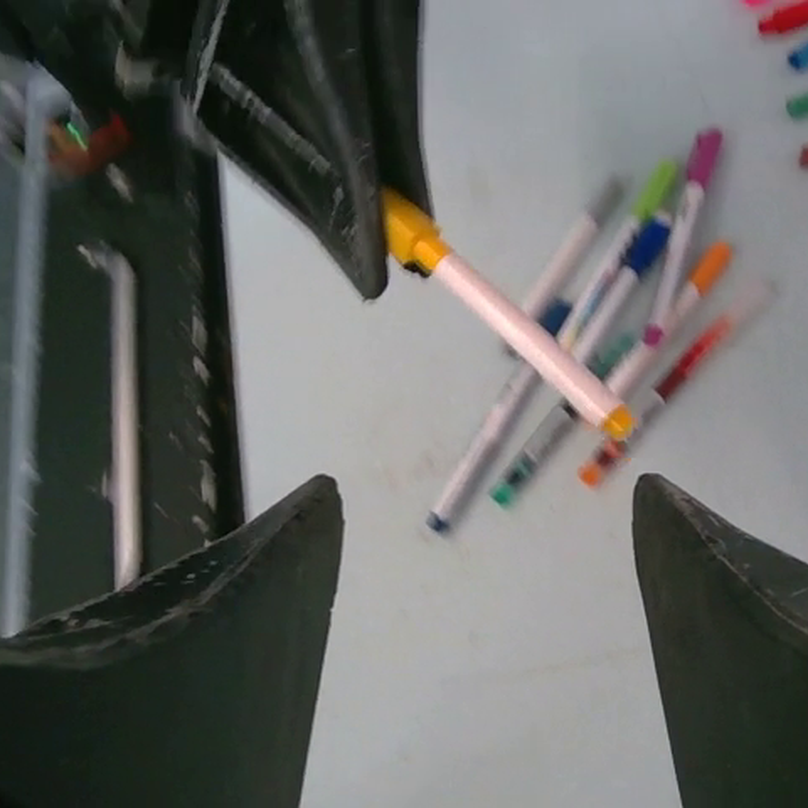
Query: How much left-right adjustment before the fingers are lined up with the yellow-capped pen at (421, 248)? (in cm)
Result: The side offset from the fingertips to the yellow-capped pen at (421, 248) works out to 1.9 cm left.
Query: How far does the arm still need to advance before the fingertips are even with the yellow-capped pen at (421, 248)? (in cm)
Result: The fingertips would draw level with the yellow-capped pen at (421, 248) after a forward move of 9.1 cm.
